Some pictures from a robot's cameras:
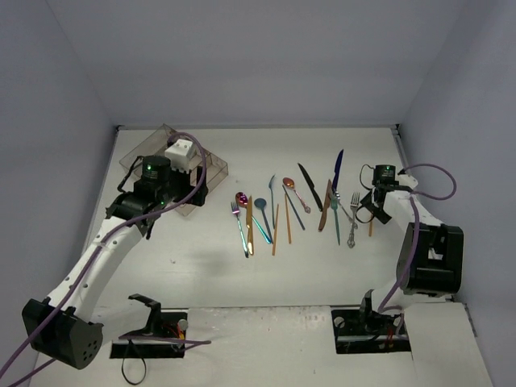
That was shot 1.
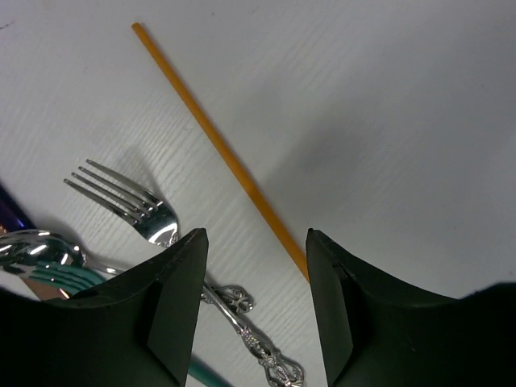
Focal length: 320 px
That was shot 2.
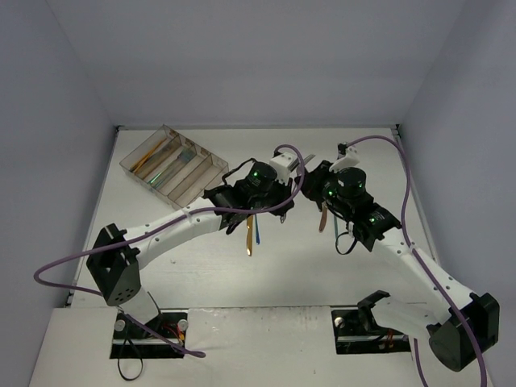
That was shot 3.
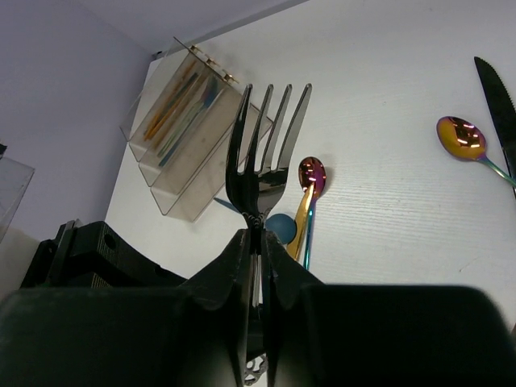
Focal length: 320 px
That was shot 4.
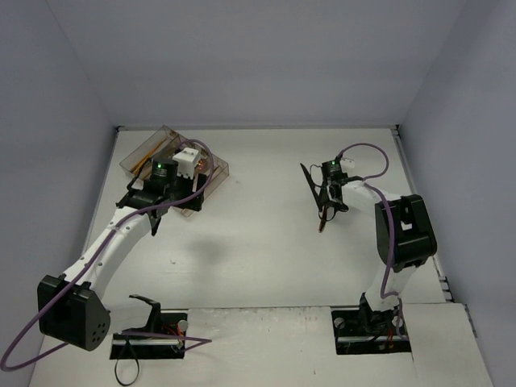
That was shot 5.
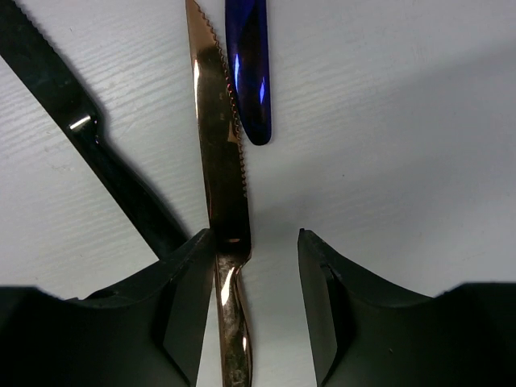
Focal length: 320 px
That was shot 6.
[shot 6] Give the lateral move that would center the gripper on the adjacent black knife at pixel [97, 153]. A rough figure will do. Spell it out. Left by seven centimetres.
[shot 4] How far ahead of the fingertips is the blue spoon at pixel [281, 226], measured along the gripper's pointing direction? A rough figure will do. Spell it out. Sixteen centimetres.
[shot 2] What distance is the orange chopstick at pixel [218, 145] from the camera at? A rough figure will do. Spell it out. Eighteen centimetres.
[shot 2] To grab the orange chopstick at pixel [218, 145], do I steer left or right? Left.
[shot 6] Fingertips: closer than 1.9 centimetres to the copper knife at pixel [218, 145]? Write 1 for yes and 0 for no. 0
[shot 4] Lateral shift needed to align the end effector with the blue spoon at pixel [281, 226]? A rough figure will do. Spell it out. Right by three centimetres.
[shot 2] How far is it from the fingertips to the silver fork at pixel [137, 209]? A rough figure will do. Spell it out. Eight centimetres.
